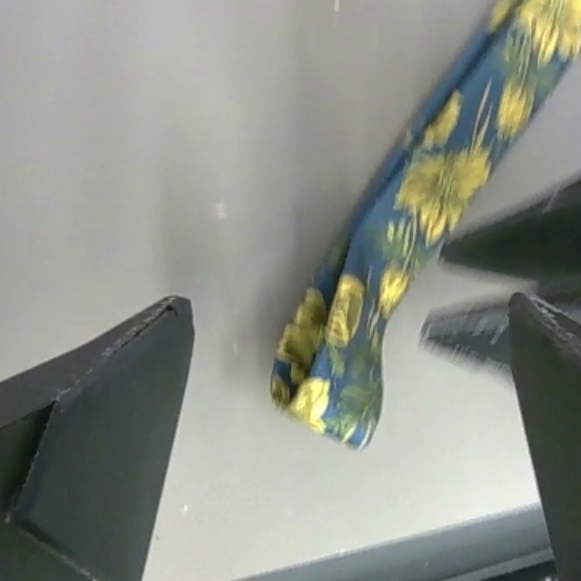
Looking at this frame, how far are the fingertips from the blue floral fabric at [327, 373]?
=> Roughly 7.2 cm.
